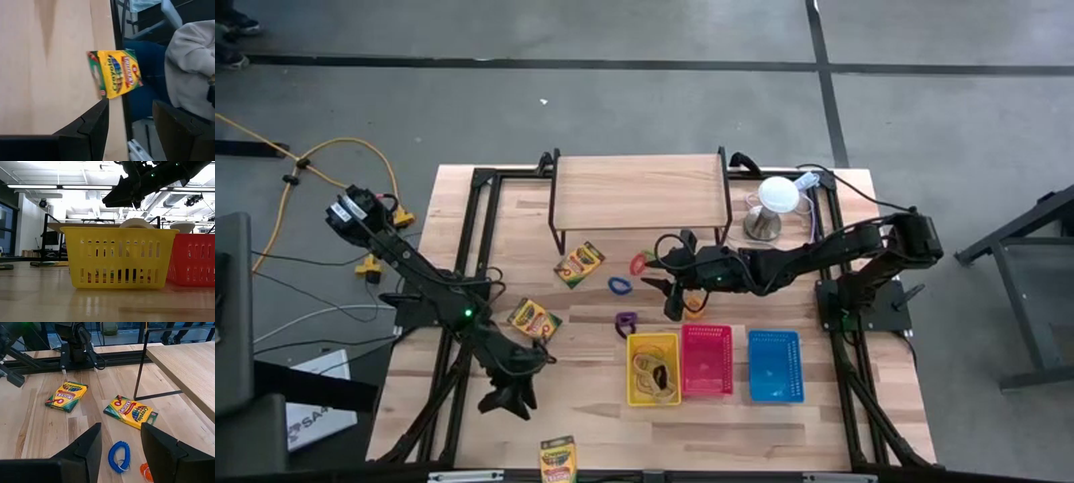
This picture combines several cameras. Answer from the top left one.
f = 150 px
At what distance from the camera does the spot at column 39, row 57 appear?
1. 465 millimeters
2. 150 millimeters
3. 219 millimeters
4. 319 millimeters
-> 2
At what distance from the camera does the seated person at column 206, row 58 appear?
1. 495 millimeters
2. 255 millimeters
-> 1
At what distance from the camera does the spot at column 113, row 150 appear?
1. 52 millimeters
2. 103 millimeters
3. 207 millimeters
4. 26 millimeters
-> 3
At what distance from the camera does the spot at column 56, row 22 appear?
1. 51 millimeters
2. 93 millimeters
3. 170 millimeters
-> 3
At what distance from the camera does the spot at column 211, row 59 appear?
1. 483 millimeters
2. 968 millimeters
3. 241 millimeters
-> 1
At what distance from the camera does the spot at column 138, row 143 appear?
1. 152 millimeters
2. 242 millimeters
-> 2
